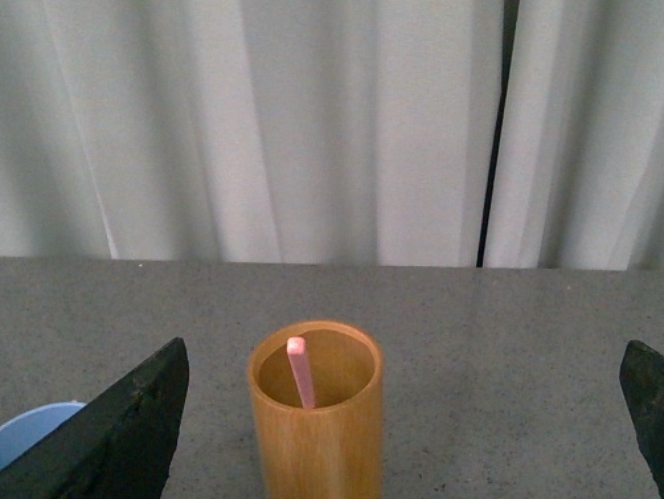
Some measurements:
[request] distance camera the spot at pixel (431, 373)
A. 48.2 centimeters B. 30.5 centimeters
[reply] A
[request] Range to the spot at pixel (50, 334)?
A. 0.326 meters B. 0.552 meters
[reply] B
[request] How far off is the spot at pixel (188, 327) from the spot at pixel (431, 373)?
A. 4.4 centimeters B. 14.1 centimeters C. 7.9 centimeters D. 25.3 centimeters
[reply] D
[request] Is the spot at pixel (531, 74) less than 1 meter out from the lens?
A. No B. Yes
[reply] B
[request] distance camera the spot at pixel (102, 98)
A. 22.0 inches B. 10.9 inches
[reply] A
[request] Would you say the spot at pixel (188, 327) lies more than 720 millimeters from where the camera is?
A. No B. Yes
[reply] A
